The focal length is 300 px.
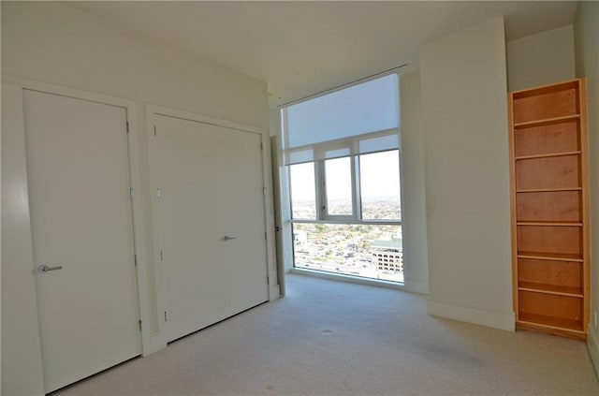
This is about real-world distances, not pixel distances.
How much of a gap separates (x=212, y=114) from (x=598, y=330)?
12.4 ft

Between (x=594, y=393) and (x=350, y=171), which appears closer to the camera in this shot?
(x=594, y=393)

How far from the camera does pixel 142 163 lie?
2730mm

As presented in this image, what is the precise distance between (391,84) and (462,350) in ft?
10.7

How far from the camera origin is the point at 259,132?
12.7 feet

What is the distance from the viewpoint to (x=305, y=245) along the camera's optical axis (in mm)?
5465

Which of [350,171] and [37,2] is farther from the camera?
[350,171]

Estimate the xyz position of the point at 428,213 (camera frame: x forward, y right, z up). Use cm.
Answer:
(331, 140, -17)

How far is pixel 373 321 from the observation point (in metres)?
3.20

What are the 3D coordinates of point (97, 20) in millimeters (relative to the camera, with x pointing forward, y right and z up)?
(2475, -1639, 1445)

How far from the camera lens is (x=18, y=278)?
2025 millimetres

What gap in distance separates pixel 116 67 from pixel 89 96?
0.37 m

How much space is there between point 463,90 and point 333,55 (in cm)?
139

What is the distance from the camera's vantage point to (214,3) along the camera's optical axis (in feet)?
7.78

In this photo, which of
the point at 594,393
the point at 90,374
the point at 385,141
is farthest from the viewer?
the point at 385,141

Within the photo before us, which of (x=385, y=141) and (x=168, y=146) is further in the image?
(x=385, y=141)

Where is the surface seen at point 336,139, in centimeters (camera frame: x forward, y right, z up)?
(464, 56, 88)

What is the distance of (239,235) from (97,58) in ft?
7.08

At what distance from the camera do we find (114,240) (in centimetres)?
254

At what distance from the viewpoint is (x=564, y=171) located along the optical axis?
287cm

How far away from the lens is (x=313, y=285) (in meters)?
4.64

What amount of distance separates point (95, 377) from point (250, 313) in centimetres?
157

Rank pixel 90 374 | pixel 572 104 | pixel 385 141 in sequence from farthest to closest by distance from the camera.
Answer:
1. pixel 385 141
2. pixel 572 104
3. pixel 90 374
